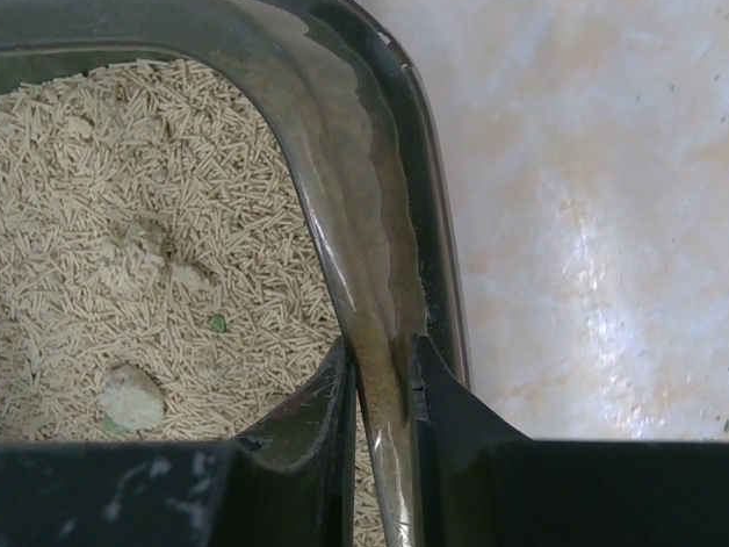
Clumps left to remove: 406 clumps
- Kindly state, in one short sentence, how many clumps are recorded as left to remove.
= There are 406 clumps left to remove.
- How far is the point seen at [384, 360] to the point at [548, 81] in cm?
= 14.1
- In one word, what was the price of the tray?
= Unknown.
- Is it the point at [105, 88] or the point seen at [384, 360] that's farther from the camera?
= point at [105, 88]
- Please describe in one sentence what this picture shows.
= The picture shows a dark gripper at the rim of a dark tray of pale, pellet-like litter containing a few clumps, beside a glossy, light-coloured surface with scattered specks.
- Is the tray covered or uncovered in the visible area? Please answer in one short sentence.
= The visible part of the tray is uncovered.
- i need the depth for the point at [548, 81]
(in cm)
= 20.1
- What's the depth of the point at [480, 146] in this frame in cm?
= 21.1
